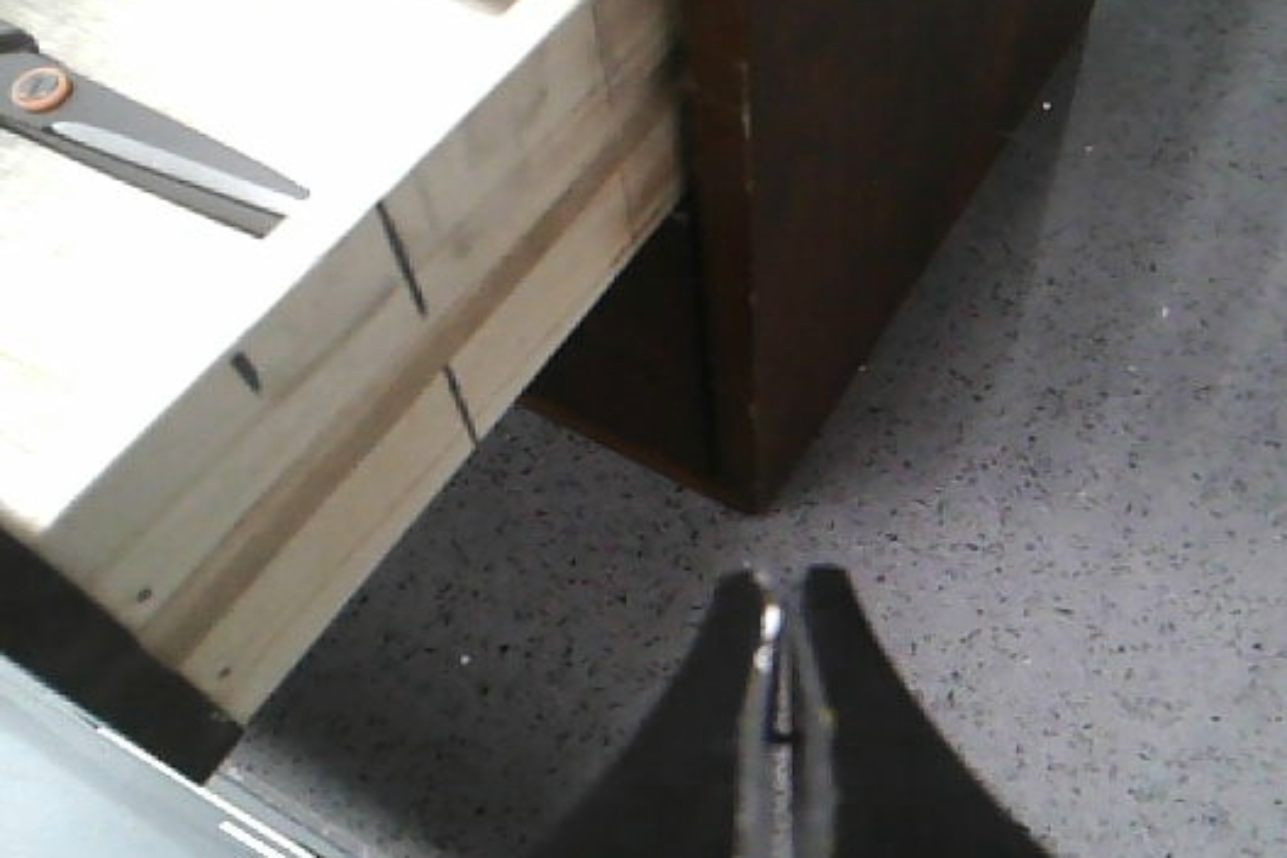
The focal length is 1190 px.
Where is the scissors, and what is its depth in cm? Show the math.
Location: (79, 118)
Edges: (115, 176), (152, 110)
Size in the image = √((152 − 115)² + (176 − 110)²) = 76 px
Real size ≈ 1.5 cm
Distance from the camera = focal length × real size ÷ size in the image = 1190 × 1.5 ÷ 76 = 23.5 cm
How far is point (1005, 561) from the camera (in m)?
0.31
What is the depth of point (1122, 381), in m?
0.35
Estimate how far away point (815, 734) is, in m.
0.09
